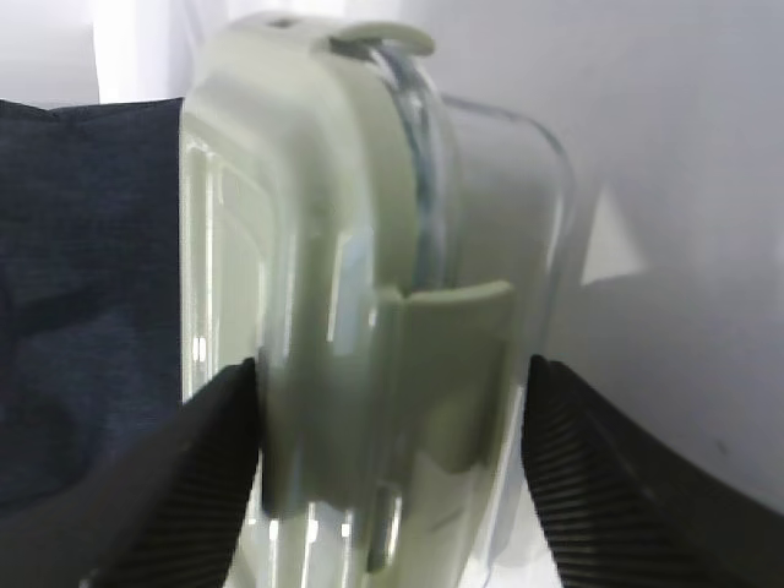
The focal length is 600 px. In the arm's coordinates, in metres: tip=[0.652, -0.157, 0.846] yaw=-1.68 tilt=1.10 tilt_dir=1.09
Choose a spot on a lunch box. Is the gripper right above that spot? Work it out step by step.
Lunch box: at (369, 319)
Going straight down, the gripper lands at: (531, 371)
Error right in the image ≈ 0.028 m (as if seen from straight overhead; perspective puts the point's pixel left of the landing spot)
Error up in the image ≈ 0.022 m
Image right, in the arm's axes = (cos(yaw), sin(yaw)) = (cos(-1.68), sin(-1.68)) = (-0.109, -0.994)
Image up, in the arm's axes = (-sin(yaw), cos(yaw)) = (0.994, -0.109)
Move = error right × image right + error up × image up = 0.028 × (-0.109, -0.994) + 0.022 × (0.994, -0.109) = (0.019, -0.030) m
New position = tip + move = (0.652, -0.157) + (0.019, -0.030) = (0.671, -0.187) m
Distance to move = √(0.019² + (-0.030)²) = 0.036 m
Lined up (within 0.02 m)? 0.036 ≥ 0.02, so no
